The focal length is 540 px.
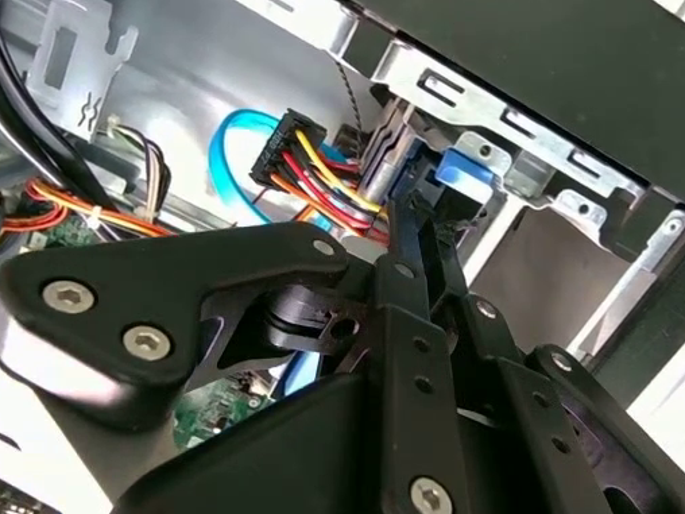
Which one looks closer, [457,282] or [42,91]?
[457,282]

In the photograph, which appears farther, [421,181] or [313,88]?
[313,88]

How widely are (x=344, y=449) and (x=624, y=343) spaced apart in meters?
0.120

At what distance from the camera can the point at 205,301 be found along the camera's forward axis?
86 millimetres

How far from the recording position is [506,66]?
0.433 feet

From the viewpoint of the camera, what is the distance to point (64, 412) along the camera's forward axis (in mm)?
69

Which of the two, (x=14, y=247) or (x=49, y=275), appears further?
(x=14, y=247)

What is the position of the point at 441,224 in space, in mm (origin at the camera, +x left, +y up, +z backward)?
(-30, 10, -163)

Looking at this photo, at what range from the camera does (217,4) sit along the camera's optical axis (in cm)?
28.9

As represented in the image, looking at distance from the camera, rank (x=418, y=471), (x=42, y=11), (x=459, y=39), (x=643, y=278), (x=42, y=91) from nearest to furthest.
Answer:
(x=418, y=471) < (x=459, y=39) < (x=643, y=278) < (x=42, y=91) < (x=42, y=11)

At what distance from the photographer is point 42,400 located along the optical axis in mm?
69

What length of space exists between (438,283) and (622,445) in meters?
0.054

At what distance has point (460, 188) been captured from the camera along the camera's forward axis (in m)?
0.156

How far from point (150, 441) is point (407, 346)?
1.71 inches

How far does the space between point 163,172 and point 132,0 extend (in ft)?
0.324

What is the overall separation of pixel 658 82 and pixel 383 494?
125 millimetres

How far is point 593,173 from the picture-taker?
0.477ft

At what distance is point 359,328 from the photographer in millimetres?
113

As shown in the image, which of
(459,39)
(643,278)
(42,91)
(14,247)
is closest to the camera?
(459,39)

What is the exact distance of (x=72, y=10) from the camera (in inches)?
9.32

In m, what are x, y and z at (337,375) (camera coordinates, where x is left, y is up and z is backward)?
(0.001, -0.020, -0.089)

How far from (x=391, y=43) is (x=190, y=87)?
0.653 feet

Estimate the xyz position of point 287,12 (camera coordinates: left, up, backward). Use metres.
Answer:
(0.013, 0.060, -0.134)
